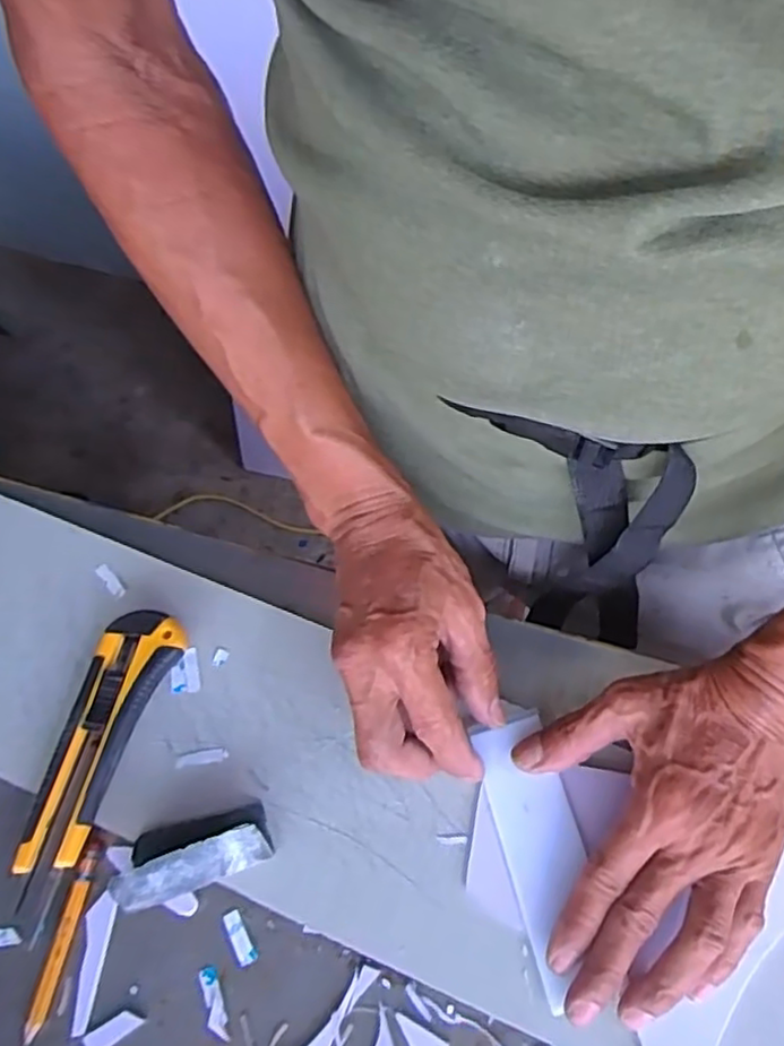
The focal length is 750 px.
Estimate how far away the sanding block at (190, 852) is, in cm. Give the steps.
Opposite edges: (108, 886), (269, 836)
True size ≈ 8.2 cm
Size in the image = √((269 − 108)² + (886 − 836)²) = 169 px
Depth = focal length × true size / size in the image = 750 × 8.2 / 169 = 36.4 cm
